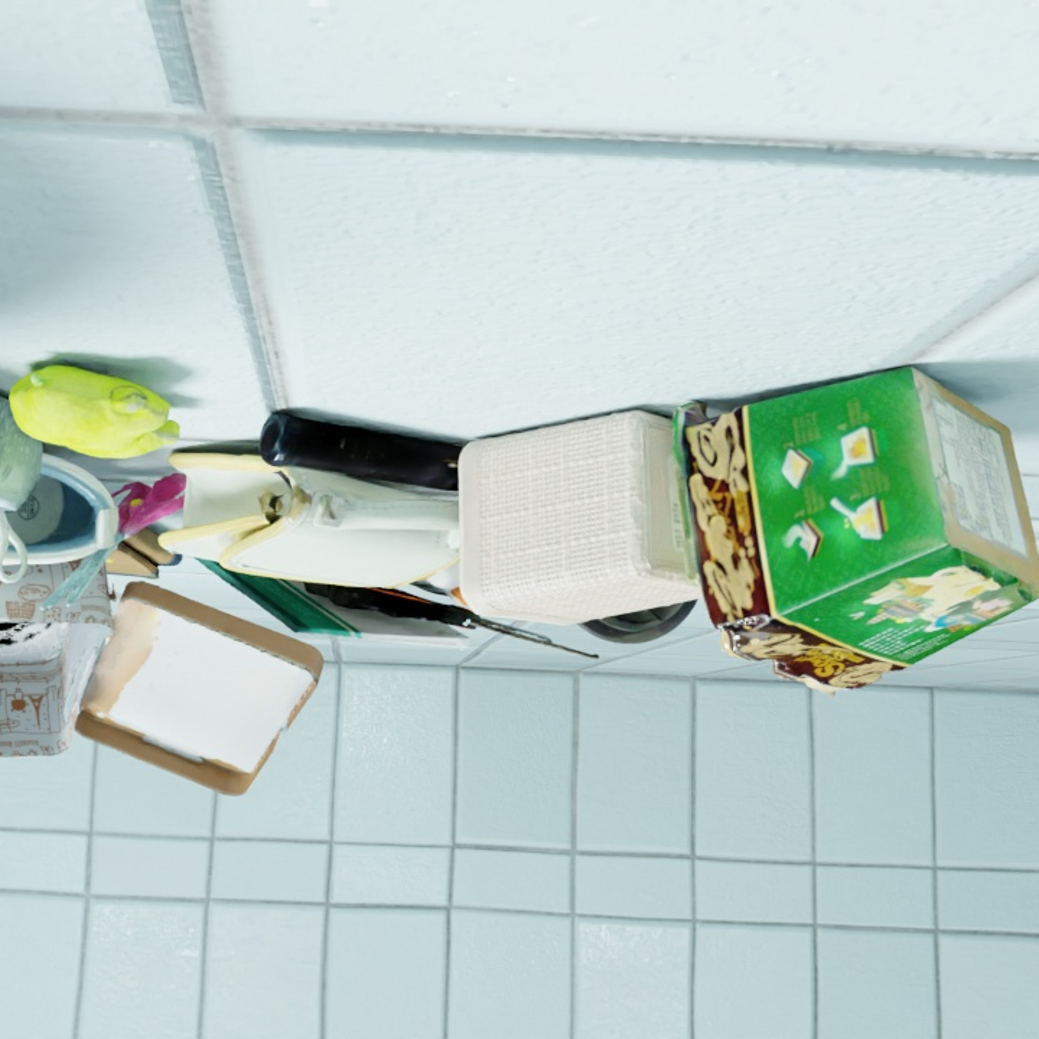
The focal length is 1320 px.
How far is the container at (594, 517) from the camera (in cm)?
64.6
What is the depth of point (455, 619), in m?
0.914
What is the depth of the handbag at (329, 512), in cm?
74.0
